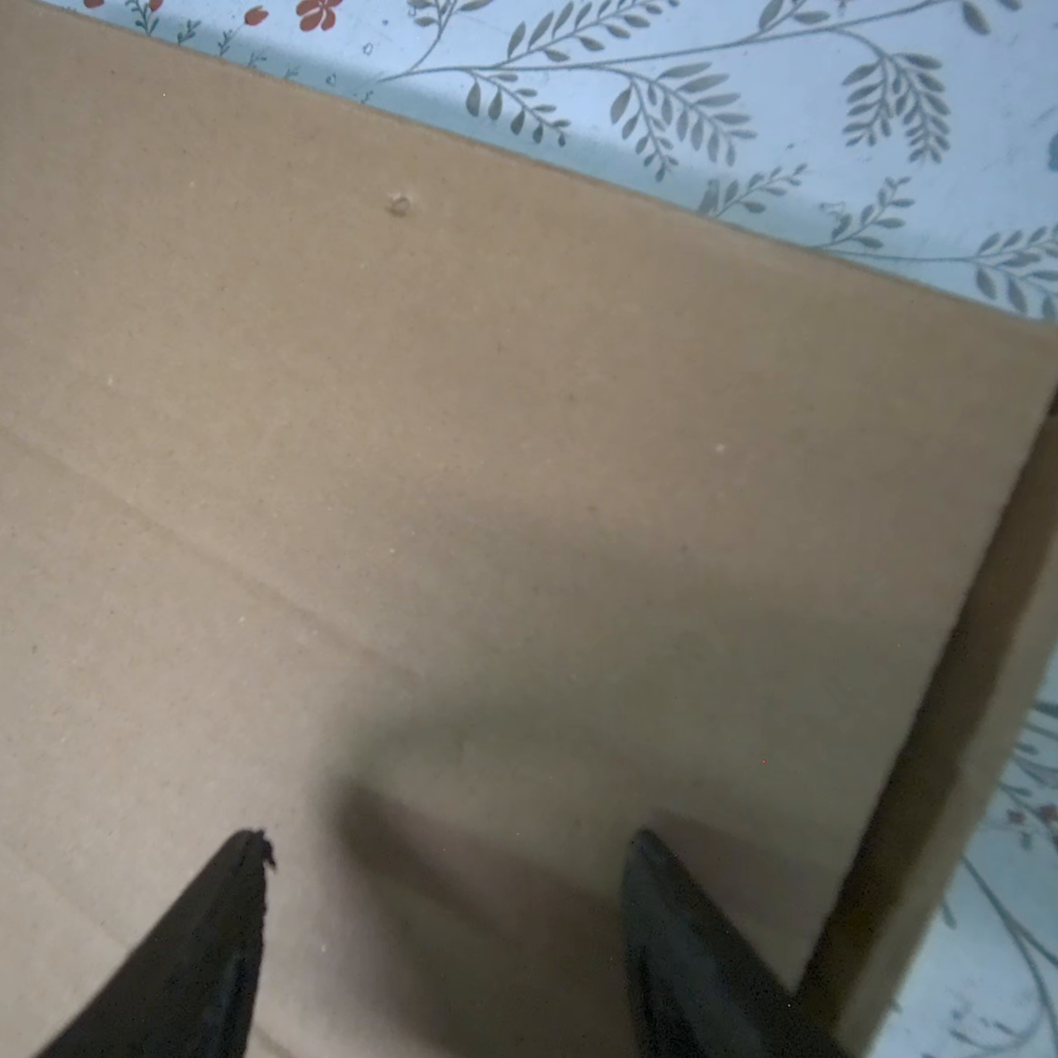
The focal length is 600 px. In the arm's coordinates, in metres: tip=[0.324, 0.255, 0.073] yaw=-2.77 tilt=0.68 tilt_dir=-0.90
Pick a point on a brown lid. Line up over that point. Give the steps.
Brown lid: at (361, 418)
Where the gripper would land: (450, 841)
Offset right in the image ≈ -0.018 m
Offset up in the image ≈ 0.072 m
Image right, in the arm's axes = (cos(yaw), sin(yaw)) = (cos(-2.77), sin(-2.77)) = (-0.932, -0.363)
Image up, in the arm's axes = (-sin(yaw), cos(yaw)) = (0.363, -0.932)
Move = offset right * image right + offset up * image up = -0.018 * (-0.932, -0.363) + 0.072 * (0.363, -0.932) = (0.043, -0.061) m
Goal = tip + move = (0.324, 0.255) + (0.043, -0.061) = (0.367, 0.194) m
Length of the move = sqrt(0.043^2 + (-0.061)^2) = 0.075 m
Already lined up (within 0.02 m)? 0.075 >= 0.02, so no
